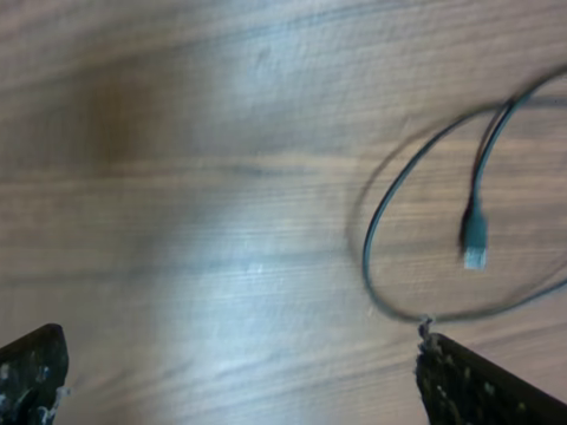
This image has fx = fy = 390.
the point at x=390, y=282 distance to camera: 30.2cm
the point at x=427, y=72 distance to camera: 24.5cm
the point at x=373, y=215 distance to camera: 27.7cm
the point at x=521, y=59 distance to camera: 25.4cm
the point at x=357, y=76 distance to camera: 23.8cm
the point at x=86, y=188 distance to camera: 23.1cm
